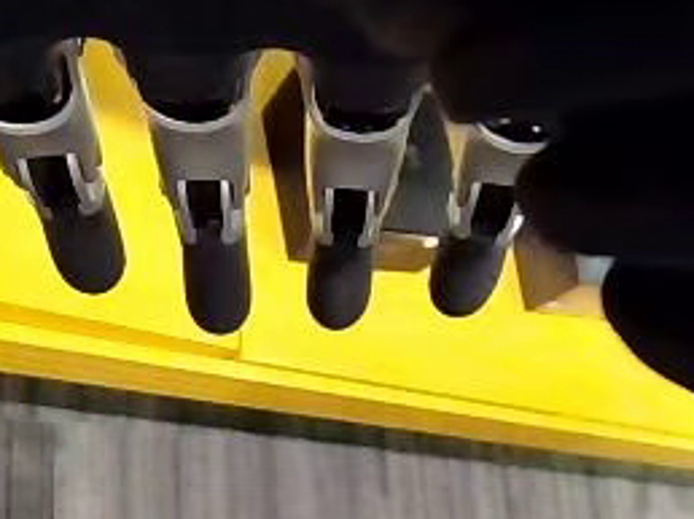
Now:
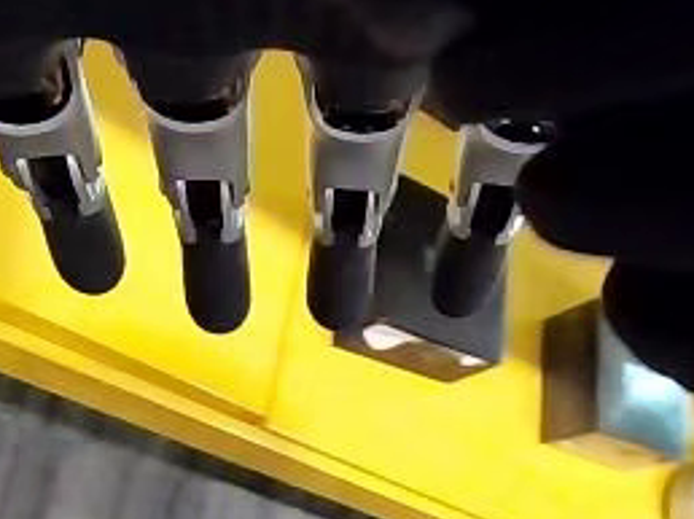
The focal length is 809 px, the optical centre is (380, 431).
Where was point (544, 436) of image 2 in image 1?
[529, 303]
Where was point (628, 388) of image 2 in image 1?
hidden
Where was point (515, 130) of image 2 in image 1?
on the gripper
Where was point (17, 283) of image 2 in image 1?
out of view
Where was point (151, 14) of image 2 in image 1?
on the gripper
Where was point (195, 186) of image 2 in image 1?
on the gripper
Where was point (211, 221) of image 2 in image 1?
on the gripper
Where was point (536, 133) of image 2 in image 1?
on the gripper
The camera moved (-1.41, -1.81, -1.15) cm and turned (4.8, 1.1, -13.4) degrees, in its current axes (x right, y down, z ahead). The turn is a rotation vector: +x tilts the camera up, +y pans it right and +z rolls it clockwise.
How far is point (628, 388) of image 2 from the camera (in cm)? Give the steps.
In image 1: hidden, so can't triangulate
Depth ≈ 62.2 cm
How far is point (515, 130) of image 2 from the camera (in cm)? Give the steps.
In image 1: it moves with the camera, so can't triangulate
Depth ≈ 12.0 cm
